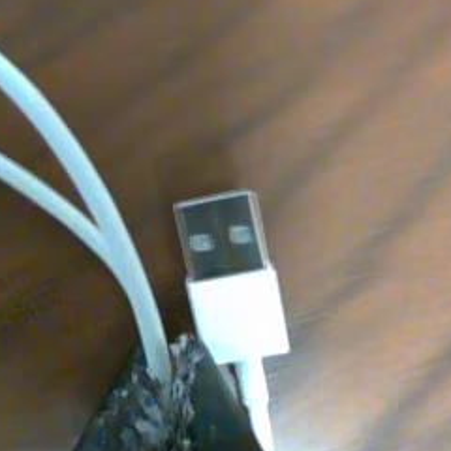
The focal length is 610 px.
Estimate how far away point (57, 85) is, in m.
0.10
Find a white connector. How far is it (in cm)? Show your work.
Pixel: (235, 297)
Opposite edges: (198, 334), (284, 317)
Span in pixels = sqrt((284 - 198)^2 + (334 - 317)^2) = 88 px
True span ≈ 1.4 cm
Depth = focal length * true span / span in pixels = 610 * 1.4 / 88 = 9.7 cm
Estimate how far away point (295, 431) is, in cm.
10.6
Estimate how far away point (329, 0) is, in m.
0.10
